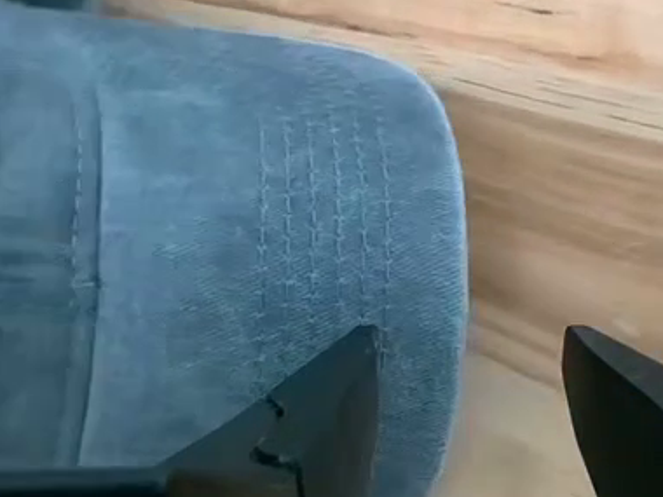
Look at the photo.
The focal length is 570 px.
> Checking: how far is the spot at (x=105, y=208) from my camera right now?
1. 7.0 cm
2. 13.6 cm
2
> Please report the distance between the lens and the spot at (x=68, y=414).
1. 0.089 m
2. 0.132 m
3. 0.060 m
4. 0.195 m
2
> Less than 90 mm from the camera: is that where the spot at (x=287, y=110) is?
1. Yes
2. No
2
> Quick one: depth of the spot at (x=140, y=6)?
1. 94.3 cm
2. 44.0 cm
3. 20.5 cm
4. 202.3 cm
3
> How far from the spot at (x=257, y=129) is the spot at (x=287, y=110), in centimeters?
0.8 cm
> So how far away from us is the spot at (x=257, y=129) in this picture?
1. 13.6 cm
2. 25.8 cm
1
